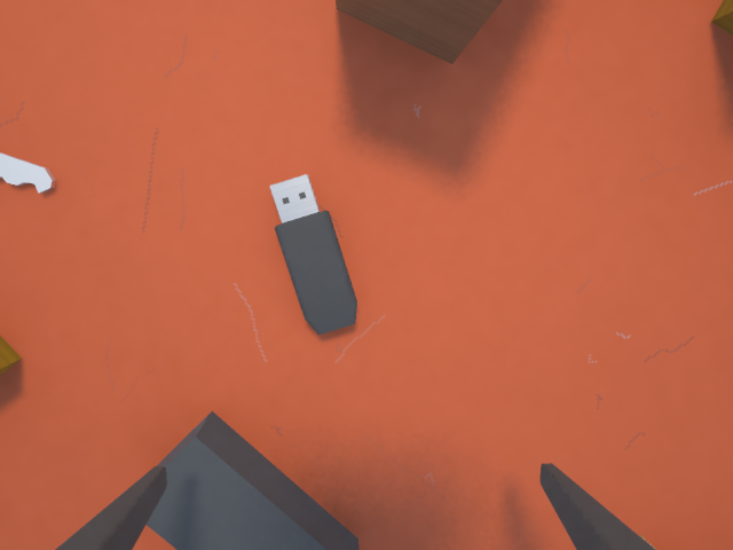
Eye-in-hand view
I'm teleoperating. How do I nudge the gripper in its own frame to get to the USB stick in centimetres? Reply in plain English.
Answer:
1.2 centimeters left, 5.2 centimeters up and 3.3 centimeters forward to reach the USB stick.
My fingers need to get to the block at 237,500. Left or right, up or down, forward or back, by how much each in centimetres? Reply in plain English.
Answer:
About 3.6 centimeters left, 2.2 centimeters down and 2.1 centimeters forward.
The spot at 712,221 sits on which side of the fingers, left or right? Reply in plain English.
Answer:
Right, no doubt.
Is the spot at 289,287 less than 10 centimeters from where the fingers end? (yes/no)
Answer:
yes
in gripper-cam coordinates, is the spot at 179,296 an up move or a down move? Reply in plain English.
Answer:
Up, in its own frame.
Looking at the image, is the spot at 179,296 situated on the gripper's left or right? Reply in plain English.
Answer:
Left, I think.
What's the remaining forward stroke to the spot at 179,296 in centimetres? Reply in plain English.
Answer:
Approximately 4.0 centimeters.
